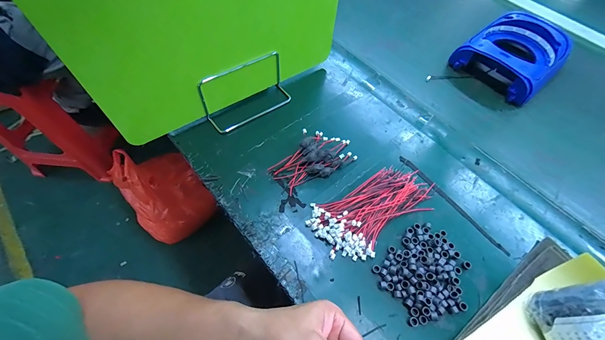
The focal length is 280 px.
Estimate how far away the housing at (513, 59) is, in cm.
58.0
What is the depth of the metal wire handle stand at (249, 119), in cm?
47.2
